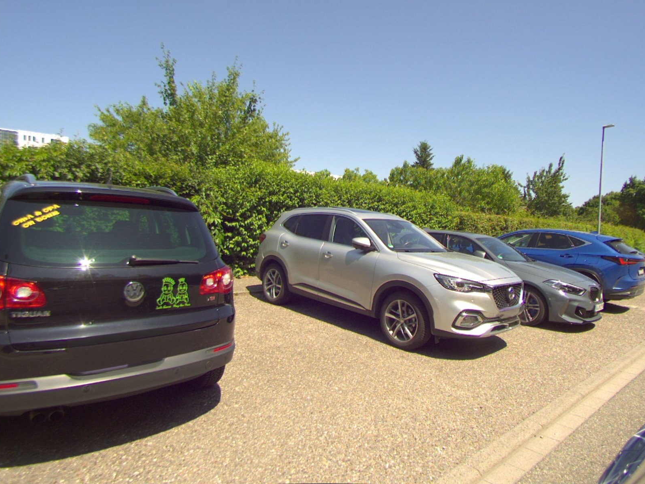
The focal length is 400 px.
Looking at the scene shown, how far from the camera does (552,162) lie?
96.3 ft

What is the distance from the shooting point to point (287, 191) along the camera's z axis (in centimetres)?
947

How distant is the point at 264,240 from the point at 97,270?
4.82 m

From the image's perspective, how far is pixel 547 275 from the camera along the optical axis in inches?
254

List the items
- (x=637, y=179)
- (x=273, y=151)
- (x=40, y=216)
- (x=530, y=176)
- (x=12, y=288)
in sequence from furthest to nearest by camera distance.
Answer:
(x=637, y=179), (x=530, y=176), (x=273, y=151), (x=40, y=216), (x=12, y=288)

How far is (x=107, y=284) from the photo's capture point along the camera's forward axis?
7.54ft

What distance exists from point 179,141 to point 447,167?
1469 centimetres

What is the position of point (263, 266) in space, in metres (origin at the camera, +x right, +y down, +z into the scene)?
(-1.04, 0.42, 7.12)

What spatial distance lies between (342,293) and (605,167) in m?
27.2

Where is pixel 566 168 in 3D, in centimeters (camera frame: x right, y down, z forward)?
(1709, -495, 2788)

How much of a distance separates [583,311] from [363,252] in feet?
12.3

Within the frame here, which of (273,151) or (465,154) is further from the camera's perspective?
(465,154)

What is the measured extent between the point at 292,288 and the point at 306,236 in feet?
2.80

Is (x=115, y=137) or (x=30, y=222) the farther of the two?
(x=115, y=137)

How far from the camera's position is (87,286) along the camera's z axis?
88.0 inches

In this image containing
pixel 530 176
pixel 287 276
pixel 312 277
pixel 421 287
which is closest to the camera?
pixel 421 287

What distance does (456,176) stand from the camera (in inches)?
750

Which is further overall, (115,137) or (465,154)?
(465,154)

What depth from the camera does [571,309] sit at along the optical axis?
6265mm

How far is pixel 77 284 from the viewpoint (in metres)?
2.23

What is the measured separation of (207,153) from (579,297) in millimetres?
8769

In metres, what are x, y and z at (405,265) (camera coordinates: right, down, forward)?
(1.02, 0.28, 4.90)

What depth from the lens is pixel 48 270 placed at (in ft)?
6.98
